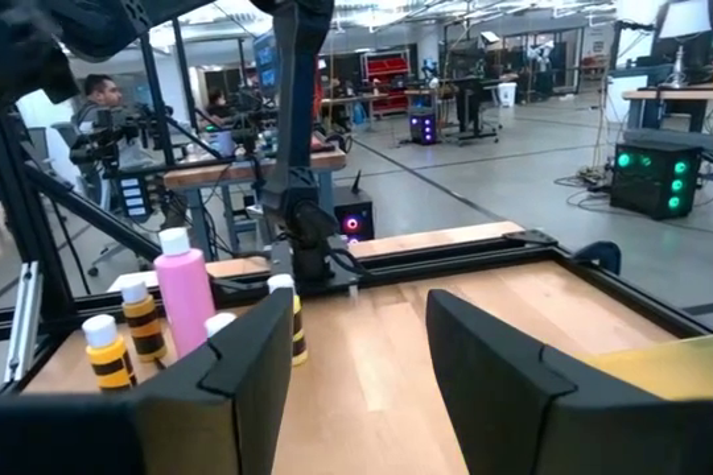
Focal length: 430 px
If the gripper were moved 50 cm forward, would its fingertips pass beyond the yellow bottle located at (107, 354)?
yep

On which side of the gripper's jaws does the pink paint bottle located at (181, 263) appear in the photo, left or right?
left

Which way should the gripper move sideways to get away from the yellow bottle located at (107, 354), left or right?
right

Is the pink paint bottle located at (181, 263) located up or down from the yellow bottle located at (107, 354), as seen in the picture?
up

